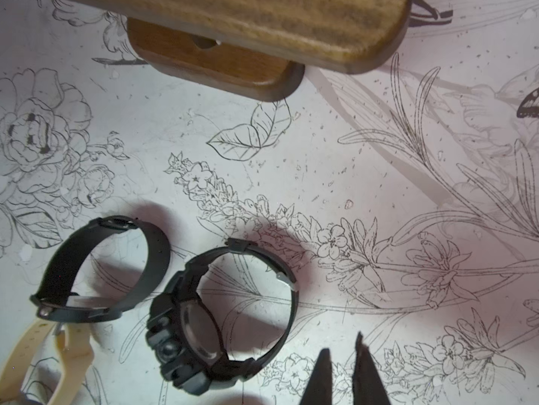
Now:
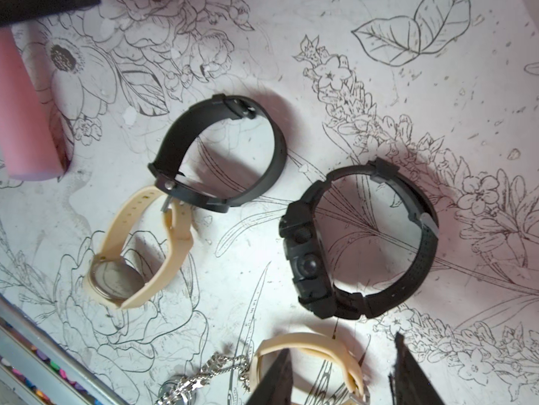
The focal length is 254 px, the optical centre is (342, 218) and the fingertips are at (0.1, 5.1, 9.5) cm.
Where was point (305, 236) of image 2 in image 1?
[163, 324]
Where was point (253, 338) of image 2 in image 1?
out of view
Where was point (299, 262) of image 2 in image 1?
[159, 349]
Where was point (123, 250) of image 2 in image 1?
[25, 385]
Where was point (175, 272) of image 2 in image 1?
[79, 392]
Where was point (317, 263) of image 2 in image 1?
[174, 346]
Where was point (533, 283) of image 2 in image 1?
[394, 303]
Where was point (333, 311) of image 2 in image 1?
[205, 385]
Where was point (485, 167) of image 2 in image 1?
[330, 219]
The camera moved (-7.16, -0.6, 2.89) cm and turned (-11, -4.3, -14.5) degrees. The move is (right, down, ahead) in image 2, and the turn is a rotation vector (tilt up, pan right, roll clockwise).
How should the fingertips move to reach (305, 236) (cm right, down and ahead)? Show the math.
Match in image 1: (163, 324)
Lens distortion: small
Without the rotation = (163, 324) rotated by (11, 4.3, 14.5) degrees = (184, 227)
Shift in x = 184 − 305 = -121 px
Pixels from centre = 184 − 342 = -158 px
Depth = (focal length × move right − pixels from centre × move ahead) ÷ shift = (254 × (-7.16) − (-158) × 2.89) ÷ (-121) = (-1818.64 − (-456.62)) ÷ (-121) = -1362.02 ÷ (-121) = 11.3 cm
Right of the camera = (x − centre x) × depth ÷ focal length = (305 − 342) × 11.3 ÷ 254 = -1.6 cm
Down from the camera = (y − centre y) × depth ÷ focal length = (236 − 218) × 11.3 ÷ 254 = 0.8 cm
From the fingertips = (right, down, depth) − fingertips = (-1.6, 0.8, 11.3) − (0.1, 5.1, 9.5) = (-1.7, -4.3, 1.8) cm
Between the fingers? no
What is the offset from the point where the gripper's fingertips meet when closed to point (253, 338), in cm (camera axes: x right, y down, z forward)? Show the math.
Match in image 1: out of view, so can't triangulate
Depth ≈ 17.6 cm
Right of the camera ≈ -6.2 cm
Down from the camera ≈ 7.7 cm
From the fingertips = (right, down, depth) − fingertips = (-6.2, 7.7, 17.6) − (0.1, 5.1, 9.5) = (-6.3, 2.6, 8.1) cm
Between the fingers? no
